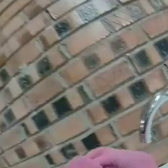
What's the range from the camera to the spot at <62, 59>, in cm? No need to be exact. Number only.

31

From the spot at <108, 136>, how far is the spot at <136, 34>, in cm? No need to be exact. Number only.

27

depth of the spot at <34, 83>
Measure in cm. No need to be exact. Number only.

32

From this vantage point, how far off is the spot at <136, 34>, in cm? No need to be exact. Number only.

29

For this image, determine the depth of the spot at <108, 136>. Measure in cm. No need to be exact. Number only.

28

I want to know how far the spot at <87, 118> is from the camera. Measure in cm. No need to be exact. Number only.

29

